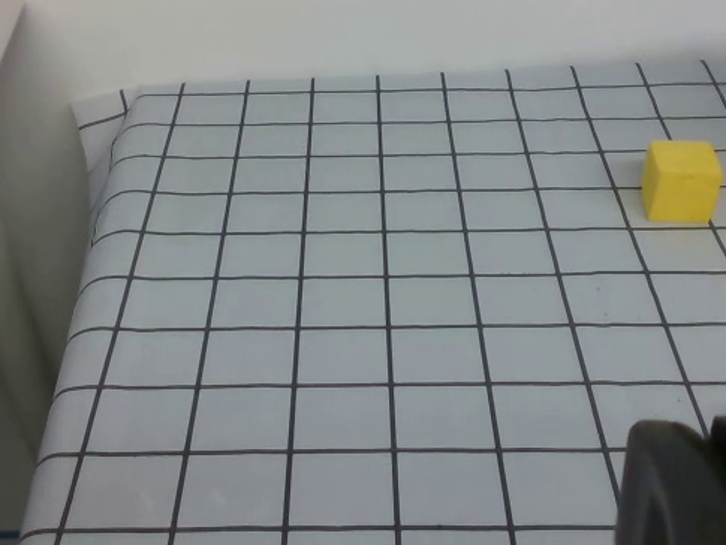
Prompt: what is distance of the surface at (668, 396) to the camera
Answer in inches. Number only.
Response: 19.3

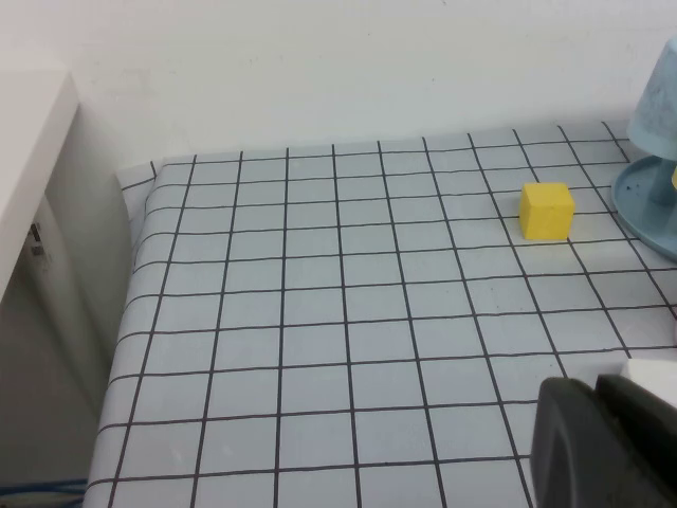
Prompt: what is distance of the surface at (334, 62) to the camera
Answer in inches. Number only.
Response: 27.7

